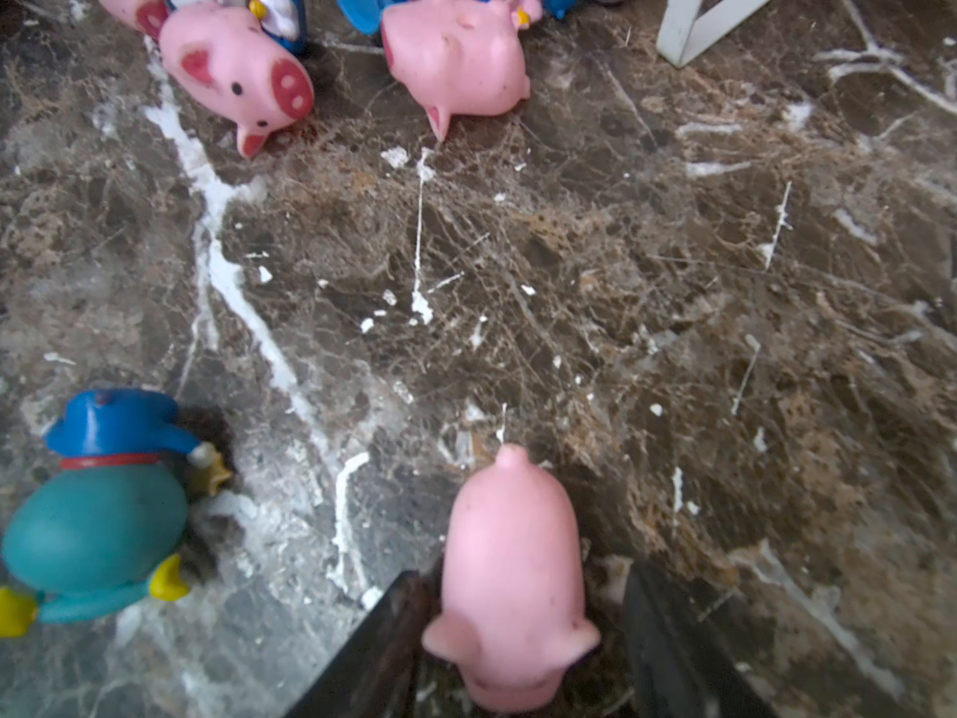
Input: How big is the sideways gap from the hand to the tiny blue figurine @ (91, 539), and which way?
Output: Left: 0.094m
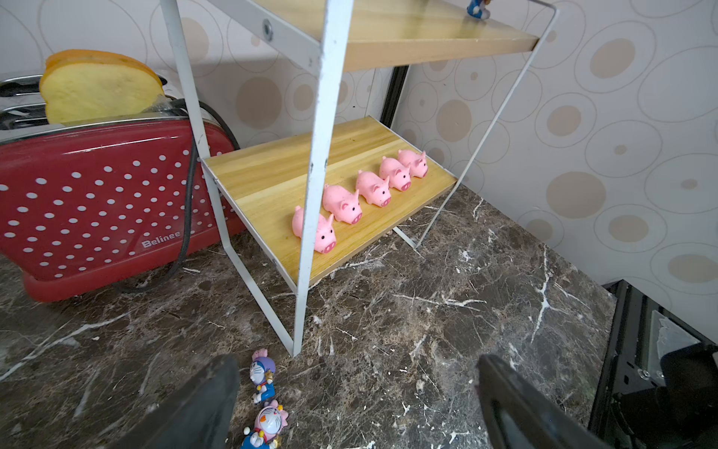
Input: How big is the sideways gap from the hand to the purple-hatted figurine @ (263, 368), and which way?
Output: Left: 0.108m
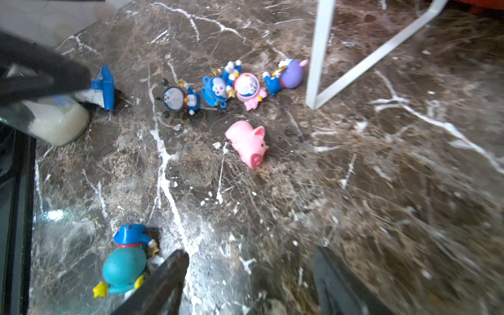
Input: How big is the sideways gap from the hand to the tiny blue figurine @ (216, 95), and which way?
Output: Left: 0.042m
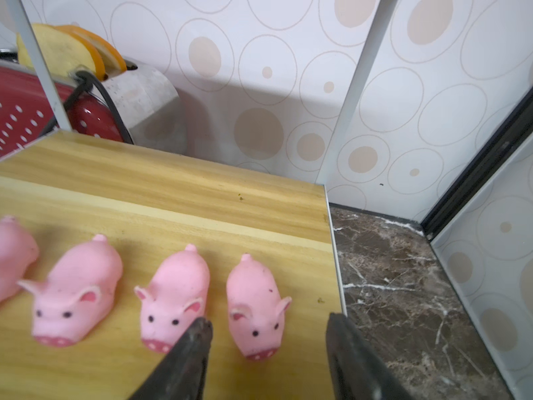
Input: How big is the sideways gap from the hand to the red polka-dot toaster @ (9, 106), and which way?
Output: Left: 0.292m
